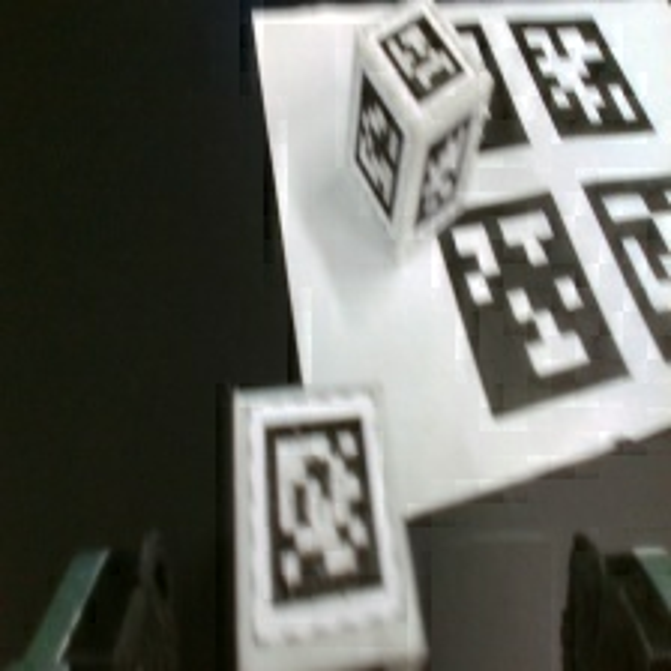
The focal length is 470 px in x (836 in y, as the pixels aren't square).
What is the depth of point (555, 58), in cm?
20.8
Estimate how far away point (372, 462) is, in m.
0.091
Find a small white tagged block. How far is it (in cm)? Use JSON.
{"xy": [325, 579], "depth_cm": 8.1}
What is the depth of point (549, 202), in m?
0.172
